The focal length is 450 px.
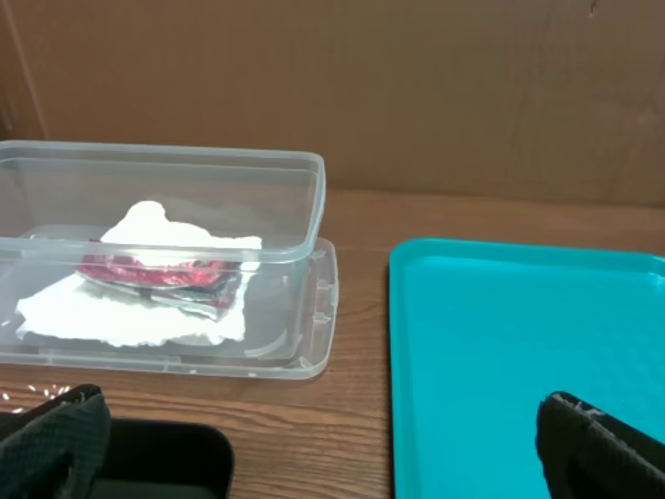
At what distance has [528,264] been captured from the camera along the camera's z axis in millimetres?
457

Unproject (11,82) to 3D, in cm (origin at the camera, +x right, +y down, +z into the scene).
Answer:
(-43.8, -22.8, 60.4)

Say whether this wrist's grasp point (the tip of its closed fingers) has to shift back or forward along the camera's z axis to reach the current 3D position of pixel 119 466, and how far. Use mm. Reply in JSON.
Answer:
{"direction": "forward", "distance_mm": 151}

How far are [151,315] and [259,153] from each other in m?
0.176

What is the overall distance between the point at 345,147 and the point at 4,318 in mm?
421

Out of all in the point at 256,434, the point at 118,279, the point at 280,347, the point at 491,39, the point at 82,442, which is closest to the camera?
the point at 82,442

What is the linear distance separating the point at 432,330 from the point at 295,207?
0.569ft

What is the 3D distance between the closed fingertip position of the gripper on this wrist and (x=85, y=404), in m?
0.047

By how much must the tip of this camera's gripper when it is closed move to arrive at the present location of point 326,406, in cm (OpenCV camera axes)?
(-0.2, 7.2, 20.9)

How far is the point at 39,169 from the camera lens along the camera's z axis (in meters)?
0.437

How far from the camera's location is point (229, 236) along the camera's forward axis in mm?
461

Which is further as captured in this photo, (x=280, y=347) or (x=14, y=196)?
(x=14, y=196)

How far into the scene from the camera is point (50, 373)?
31.5 cm

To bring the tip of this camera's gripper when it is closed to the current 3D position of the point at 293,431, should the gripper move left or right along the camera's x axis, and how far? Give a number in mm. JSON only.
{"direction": "left", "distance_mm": 23}

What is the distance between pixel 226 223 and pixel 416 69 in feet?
0.955

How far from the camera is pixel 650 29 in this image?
19.49 inches

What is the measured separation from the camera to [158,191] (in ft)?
1.449

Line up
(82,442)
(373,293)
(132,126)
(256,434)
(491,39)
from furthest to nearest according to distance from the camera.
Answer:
(132,126) > (491,39) > (373,293) > (256,434) > (82,442)

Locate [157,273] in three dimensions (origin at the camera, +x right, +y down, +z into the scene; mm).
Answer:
(-114, 16, 291)

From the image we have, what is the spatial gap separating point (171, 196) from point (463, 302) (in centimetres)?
29.7

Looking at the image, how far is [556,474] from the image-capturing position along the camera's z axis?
8.9 centimetres

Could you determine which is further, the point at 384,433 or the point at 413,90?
the point at 413,90

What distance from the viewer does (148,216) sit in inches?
16.80

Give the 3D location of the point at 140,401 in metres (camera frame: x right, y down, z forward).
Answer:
(-0.129, 0.102, 0.300)

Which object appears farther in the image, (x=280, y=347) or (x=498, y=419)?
(x=280, y=347)

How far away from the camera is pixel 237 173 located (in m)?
0.425

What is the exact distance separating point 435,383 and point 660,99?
46.6cm
